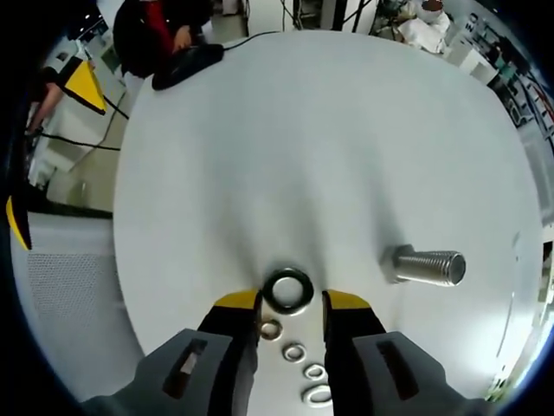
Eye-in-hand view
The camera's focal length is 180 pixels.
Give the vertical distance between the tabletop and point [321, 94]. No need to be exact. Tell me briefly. Relative to the tabletop, the height of point [321, 94] is 0 cm.
